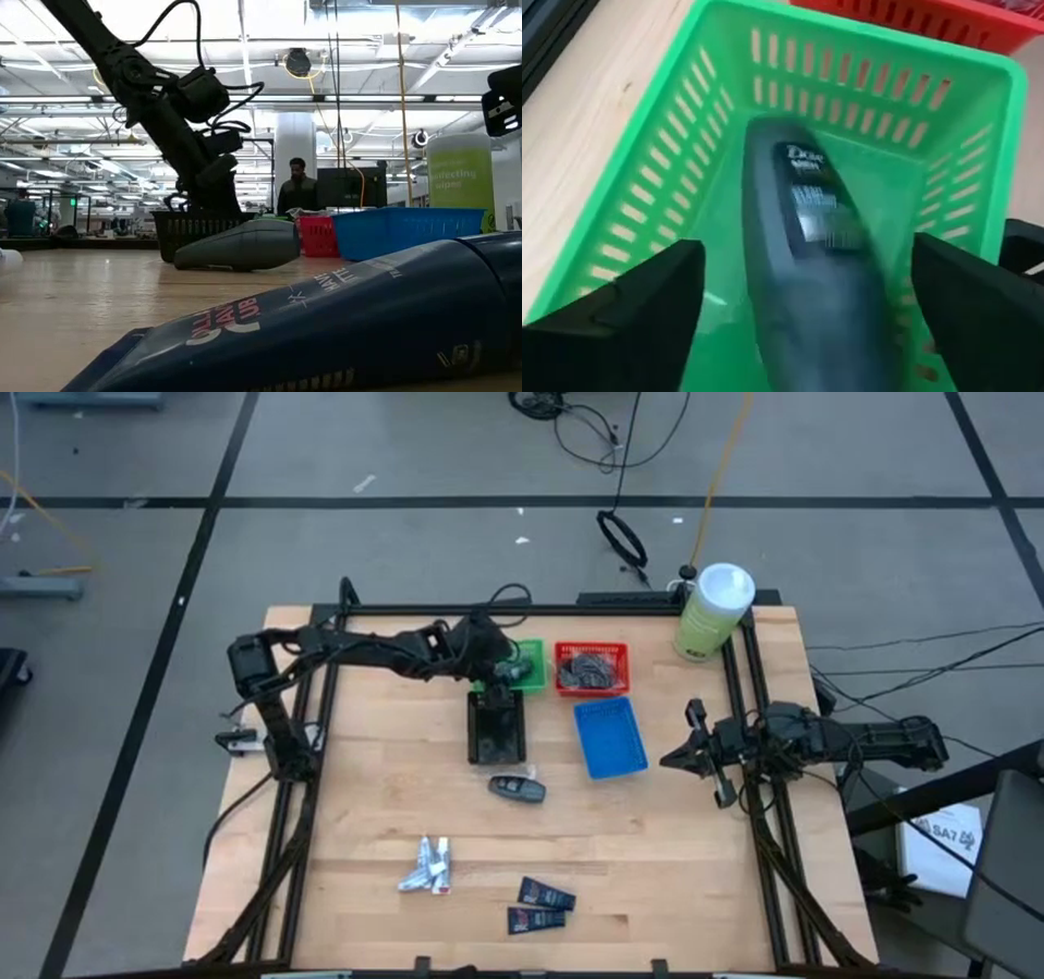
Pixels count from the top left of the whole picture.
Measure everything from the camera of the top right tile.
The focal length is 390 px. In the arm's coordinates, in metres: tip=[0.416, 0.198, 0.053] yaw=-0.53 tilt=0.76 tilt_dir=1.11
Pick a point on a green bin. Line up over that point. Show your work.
Green bin: at (683, 138)
Where the gripper would land: (806, 249)
Error right in the image ≈ -0.044 m
Error up in the image ≈ 0.046 m
Image right, in the arm's axes = (cos(yaw), sin(yaw)) = (cos(-0.53), sin(-0.53)) = (0.863, -0.506)
Image up, in the arm's axes = (-sin(yaw), cos(yaw)) = (0.506, 0.863)
Move = error right × image right + error up × image up = -0.044 × (0.863, -0.506) + 0.046 × (0.506, 0.863) = (-0.015, 0.062) m
New position = tip + move = (0.416, 0.198) + (-0.015, 0.062) = (0.401, 0.260) m
Length of the move = √((-0.015)² + 0.062²) = 0.064 m
Lined up before moving (within 0.02 m)? 0.064 ≥ 0.02, so no
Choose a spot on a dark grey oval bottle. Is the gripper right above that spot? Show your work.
Dark grey oval bottle: at (798, 192)
Where the gripper would land: (806, 249)
Error right in the image ≈ -0.002 m
Error up in the image ≈ 0.019 m
Image right, in the arm's axes = (cos(yaw), sin(yaw)) = (cos(-0.53), sin(-0.53)) = (0.863, -0.506)
Image up, in the arm's axes = (-sin(yaw), cos(yaw)) = (0.506, 0.863)
Move = error right × image right + error up × image up = -0.002 × (0.863, -0.506) + 0.019 × (0.506, 0.863) = (0.008, 0.017) m
New position = tip + move = (0.416, 0.198) + (0.008, 0.017) = (0.424, 0.215) m
Length of the move = √(0.008² + 0.017²) = 0.019 m
Lined up (within 0.02 m)? 0.019 < 0.02, so yes
